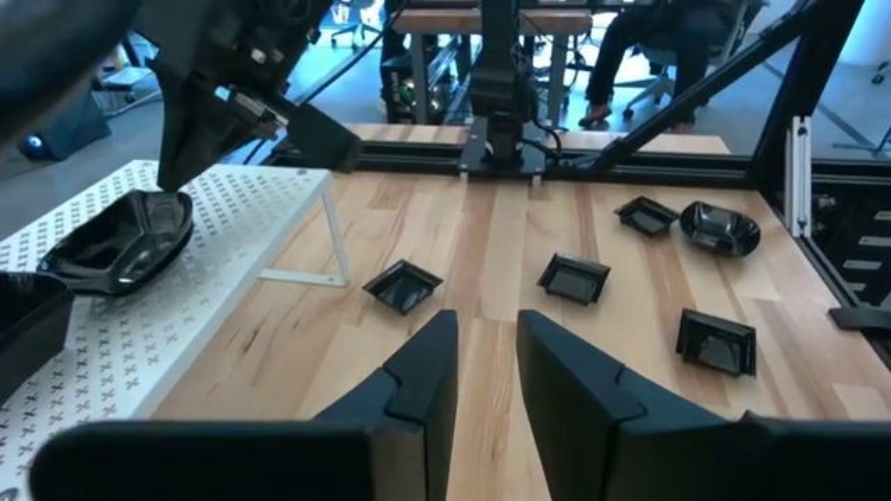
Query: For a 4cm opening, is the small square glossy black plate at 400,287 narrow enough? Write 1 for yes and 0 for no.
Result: 0
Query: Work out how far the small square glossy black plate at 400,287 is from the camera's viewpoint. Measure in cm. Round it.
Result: 48cm or so.
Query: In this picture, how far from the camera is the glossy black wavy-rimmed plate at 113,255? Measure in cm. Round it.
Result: About 31cm.
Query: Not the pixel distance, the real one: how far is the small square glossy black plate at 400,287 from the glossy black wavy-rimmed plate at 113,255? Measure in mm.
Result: About 253mm apart.
